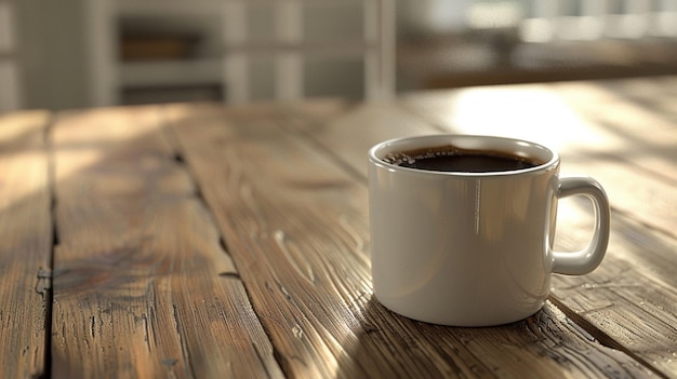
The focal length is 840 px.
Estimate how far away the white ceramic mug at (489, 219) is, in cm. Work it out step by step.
Edge pixels: (369, 230), (609, 230)
Actual size ~ 15.6 cm
Size in the image = 609 - 369 = 240 px
Distance = focal length * actual size / size in the image = 840 * 15.6 / 240 = 54.6 cm
